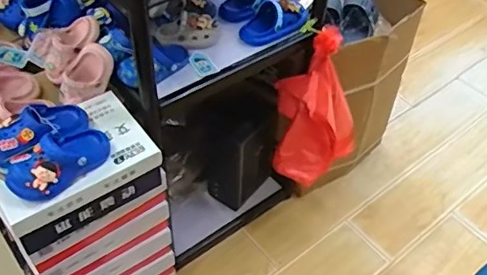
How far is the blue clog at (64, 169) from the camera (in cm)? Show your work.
Edge pixels: (12, 192), (101, 131)
Physical size ≈ 19.5 cm
Apparent size = √((101 - 12)² + (192 - 131)²) = 108 px
Focal length ≈ 510 px
Depth = focal length × physical size / apparent size = 510 × 19.5 / 108 = 92.1 cm
